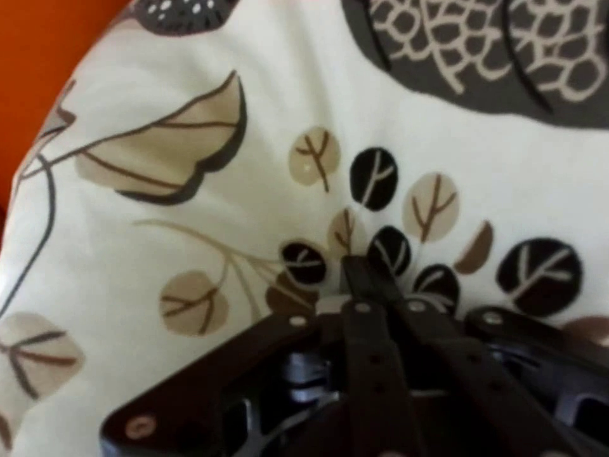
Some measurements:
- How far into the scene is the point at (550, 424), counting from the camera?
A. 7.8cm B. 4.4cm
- A
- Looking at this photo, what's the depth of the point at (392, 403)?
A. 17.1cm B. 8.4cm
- B
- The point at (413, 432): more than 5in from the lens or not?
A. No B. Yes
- A
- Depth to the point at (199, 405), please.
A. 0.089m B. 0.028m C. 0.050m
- A
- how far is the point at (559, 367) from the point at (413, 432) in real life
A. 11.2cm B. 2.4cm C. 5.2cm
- C
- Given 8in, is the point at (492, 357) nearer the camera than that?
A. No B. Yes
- B
